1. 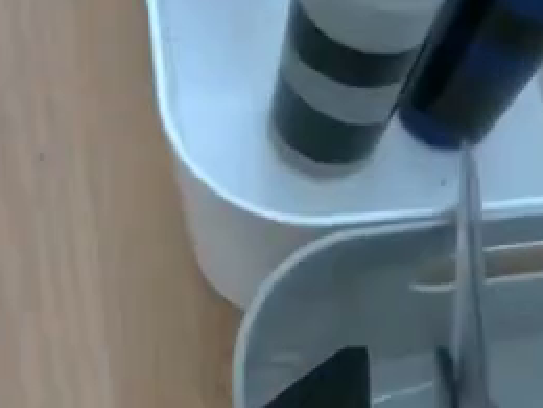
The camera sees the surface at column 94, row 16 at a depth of 22.4 centimetres.
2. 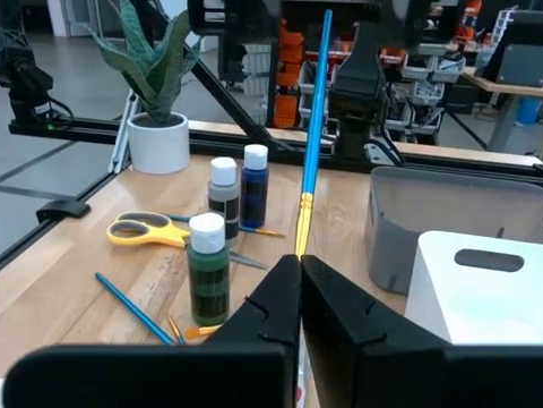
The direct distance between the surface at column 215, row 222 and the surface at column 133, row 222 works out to 18.3 centimetres.
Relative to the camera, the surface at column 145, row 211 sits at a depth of 47.3 centimetres.
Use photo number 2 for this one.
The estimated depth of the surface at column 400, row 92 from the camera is 221.6 centimetres.
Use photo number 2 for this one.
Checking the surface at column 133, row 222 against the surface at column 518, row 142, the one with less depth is the surface at column 133, row 222.
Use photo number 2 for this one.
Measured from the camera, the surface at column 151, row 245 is 41.0 centimetres away.
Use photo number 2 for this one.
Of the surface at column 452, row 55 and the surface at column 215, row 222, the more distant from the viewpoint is the surface at column 452, row 55.
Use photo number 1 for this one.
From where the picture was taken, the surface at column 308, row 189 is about 20.2 centimetres away.
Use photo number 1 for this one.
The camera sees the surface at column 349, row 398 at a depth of 8.5 centimetres.
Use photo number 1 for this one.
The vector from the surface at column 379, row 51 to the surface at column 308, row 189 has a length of 6.2 centimetres.
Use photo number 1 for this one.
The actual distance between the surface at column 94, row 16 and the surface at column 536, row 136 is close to 14.5 centimetres.
